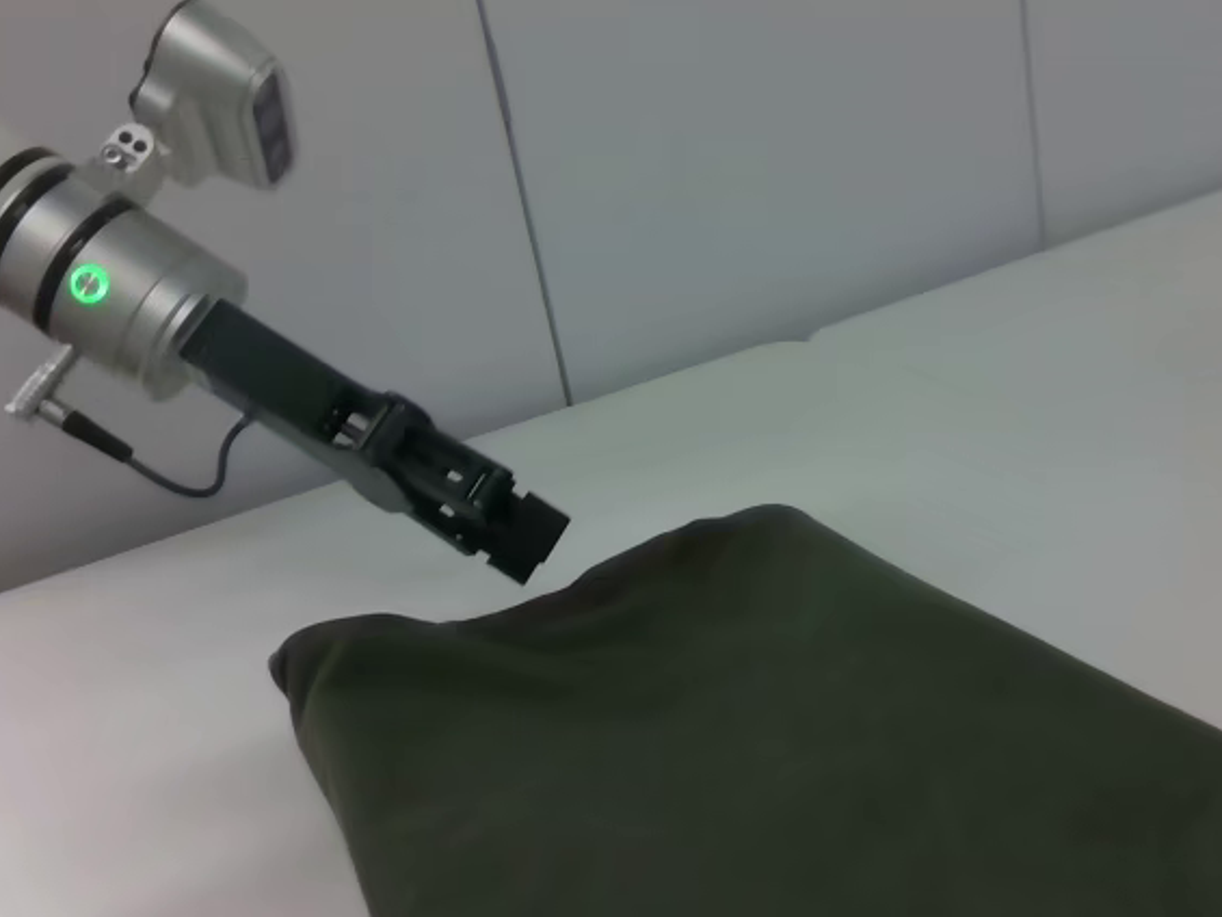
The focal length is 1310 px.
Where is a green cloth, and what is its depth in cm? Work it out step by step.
Position in the image: (747, 723)
Edges: (293, 712), (1177, 712)
Apparent span = 1177 - 293 = 884 px
Real span ≈ 30.3 cm
Distance from the camera = focal length · real span / apparent span = 1310 · 30.3 / 884 = 44.9 cm
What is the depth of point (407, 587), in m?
0.620
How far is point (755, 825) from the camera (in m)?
0.386
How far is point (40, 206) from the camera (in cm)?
43.5
